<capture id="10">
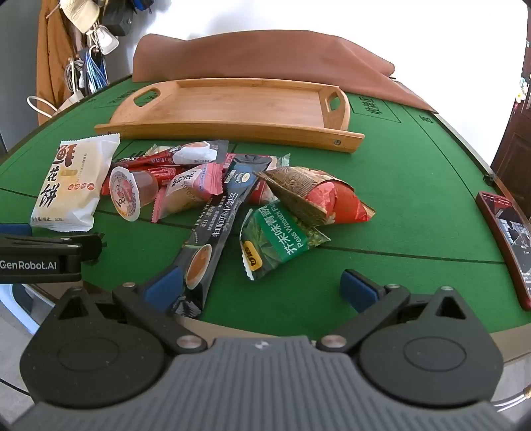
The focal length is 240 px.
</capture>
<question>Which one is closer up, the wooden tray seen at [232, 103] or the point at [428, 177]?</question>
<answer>the point at [428, 177]</answer>
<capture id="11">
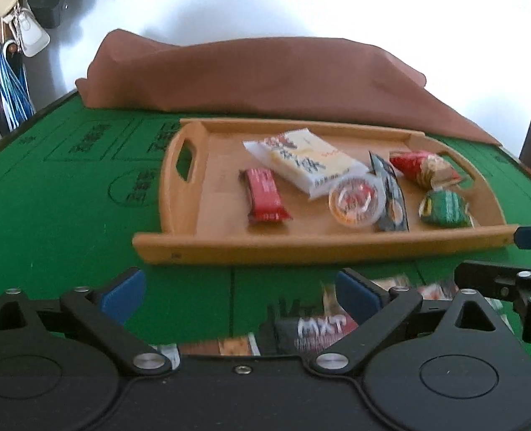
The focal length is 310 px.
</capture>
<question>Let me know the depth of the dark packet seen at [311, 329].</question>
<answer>18.2 cm</answer>
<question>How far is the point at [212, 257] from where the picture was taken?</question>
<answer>22.6 cm</answer>
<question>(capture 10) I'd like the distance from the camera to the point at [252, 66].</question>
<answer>54.6 cm</answer>
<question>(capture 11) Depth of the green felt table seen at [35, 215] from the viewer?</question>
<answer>26.0 cm</answer>
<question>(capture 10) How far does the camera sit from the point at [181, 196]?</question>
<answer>19.4 cm</answer>
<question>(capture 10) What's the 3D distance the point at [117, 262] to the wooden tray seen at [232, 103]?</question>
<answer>32.1 cm</answer>
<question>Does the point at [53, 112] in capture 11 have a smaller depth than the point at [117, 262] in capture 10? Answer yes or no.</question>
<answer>no</answer>
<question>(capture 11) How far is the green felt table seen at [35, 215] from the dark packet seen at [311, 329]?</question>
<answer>28.4 cm</answer>
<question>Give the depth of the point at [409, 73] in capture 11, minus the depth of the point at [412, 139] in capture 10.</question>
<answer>35.7 cm</answer>
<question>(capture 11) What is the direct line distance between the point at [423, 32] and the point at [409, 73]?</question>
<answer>36.7 cm</answer>
